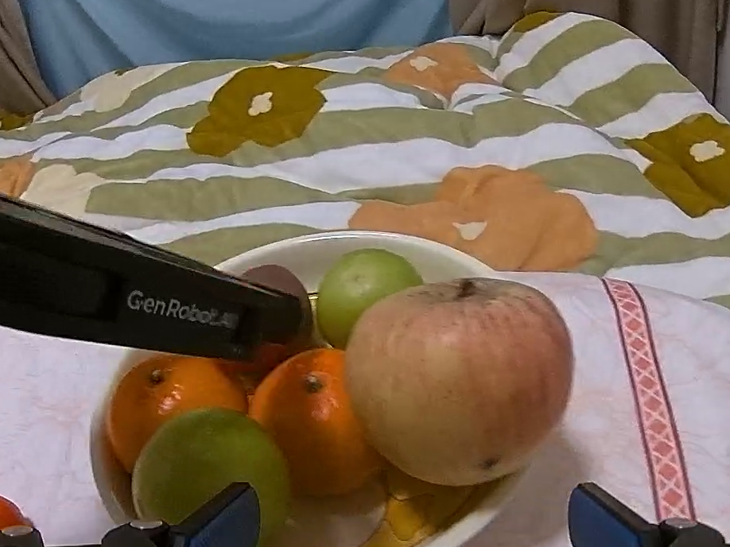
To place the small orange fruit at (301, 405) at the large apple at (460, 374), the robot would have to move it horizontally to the right in the image.
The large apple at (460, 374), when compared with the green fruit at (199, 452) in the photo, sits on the right.
